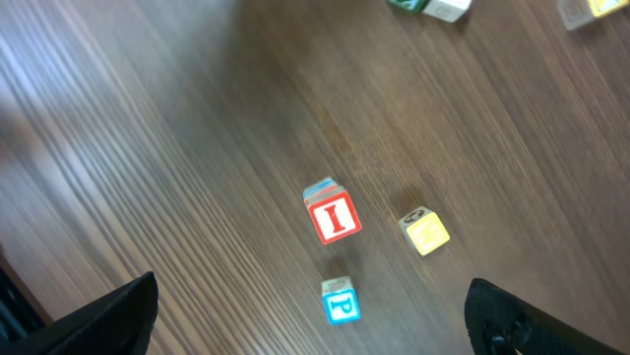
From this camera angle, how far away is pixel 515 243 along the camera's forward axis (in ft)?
1.027

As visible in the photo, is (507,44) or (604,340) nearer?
(507,44)

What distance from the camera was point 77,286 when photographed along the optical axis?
32.3 centimetres

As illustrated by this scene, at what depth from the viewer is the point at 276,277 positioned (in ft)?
1.046

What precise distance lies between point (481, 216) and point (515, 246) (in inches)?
1.80

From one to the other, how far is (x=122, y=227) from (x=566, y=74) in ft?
1.489

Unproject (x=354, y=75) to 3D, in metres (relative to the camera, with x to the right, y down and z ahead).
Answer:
(0.040, -0.095, 0.300)

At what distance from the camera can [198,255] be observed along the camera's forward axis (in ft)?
1.042

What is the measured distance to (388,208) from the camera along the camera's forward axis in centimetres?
31.1

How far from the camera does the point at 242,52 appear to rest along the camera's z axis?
0.983 feet

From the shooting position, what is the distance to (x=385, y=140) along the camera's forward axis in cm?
30.5

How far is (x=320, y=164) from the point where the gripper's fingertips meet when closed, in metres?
0.218

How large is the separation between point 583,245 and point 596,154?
0.294 ft

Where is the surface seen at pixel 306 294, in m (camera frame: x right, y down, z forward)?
(-0.005, 0.118, 0.320)

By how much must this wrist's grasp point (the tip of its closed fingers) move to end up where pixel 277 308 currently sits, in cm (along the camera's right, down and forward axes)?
(-3.5, 9.8, 22.7)

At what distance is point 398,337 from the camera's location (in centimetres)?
32.3

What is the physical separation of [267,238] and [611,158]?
342 millimetres

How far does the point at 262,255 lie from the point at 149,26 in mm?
244

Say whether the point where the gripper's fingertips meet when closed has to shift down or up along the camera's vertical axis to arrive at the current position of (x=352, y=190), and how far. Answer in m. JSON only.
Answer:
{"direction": "up", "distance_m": 0.021}

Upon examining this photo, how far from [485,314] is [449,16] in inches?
10.94

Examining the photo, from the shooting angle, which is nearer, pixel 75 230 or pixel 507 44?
pixel 507 44

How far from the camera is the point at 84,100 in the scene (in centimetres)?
30.6

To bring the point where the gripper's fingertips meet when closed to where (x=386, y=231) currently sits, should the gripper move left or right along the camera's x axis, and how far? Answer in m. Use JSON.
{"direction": "right", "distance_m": 0.073}

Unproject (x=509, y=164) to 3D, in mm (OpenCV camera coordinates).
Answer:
(191, -12, 306)

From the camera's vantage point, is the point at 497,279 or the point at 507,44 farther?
the point at 497,279
